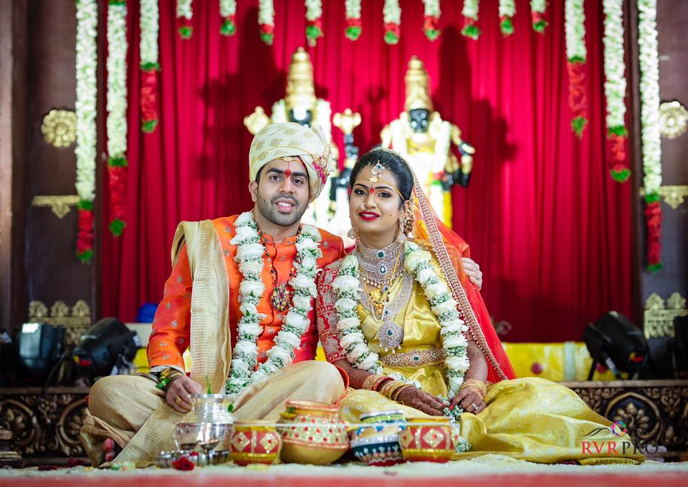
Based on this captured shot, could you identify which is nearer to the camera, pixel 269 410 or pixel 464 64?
pixel 269 410

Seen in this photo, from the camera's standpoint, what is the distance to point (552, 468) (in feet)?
7.91

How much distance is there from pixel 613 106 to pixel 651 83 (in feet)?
1.11

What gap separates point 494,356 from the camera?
375 cm

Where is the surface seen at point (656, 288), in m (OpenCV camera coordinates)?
(2.28, 0.33, 6.36)

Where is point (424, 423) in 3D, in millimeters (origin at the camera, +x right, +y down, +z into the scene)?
(243, 542, 2623)

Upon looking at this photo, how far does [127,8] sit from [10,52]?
1305 mm

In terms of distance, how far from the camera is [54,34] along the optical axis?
21.4 feet

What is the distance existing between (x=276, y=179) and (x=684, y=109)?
3929 mm

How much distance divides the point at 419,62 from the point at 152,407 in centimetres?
444

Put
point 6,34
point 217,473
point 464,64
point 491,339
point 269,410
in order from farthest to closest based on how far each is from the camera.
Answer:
point 464,64, point 6,34, point 491,339, point 269,410, point 217,473

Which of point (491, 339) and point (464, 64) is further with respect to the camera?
point (464, 64)

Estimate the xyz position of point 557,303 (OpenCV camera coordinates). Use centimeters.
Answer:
(172, 48, 704)

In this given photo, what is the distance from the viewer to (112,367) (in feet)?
17.6

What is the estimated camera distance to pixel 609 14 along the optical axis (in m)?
6.81

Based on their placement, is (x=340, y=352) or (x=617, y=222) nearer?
(x=340, y=352)

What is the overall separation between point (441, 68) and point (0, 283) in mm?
3872

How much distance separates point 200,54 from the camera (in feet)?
23.7

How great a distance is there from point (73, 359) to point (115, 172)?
1.83 meters

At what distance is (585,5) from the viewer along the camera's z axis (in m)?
7.26

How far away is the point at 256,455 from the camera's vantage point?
8.10 ft

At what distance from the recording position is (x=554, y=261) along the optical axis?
7.08m

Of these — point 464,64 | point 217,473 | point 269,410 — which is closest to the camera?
point 217,473
